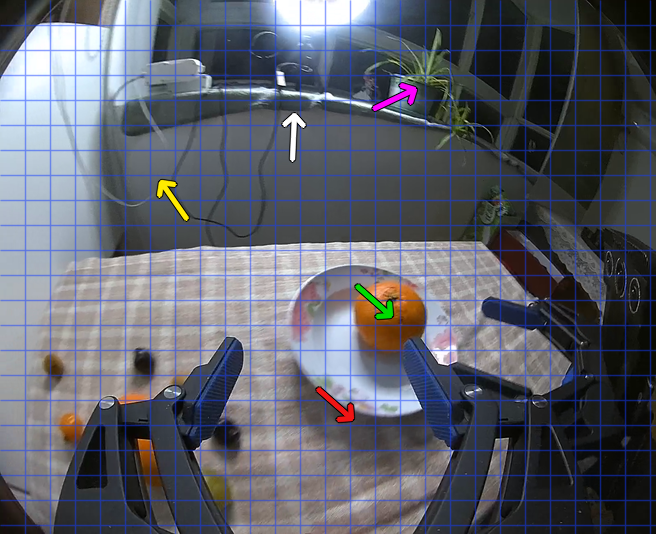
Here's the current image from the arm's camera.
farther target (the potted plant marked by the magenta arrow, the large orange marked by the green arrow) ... potted plant
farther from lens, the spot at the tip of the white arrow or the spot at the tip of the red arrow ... spot at the tip of the white arrow
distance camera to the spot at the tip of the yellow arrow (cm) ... 45
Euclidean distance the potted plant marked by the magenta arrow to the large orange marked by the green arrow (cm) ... 65
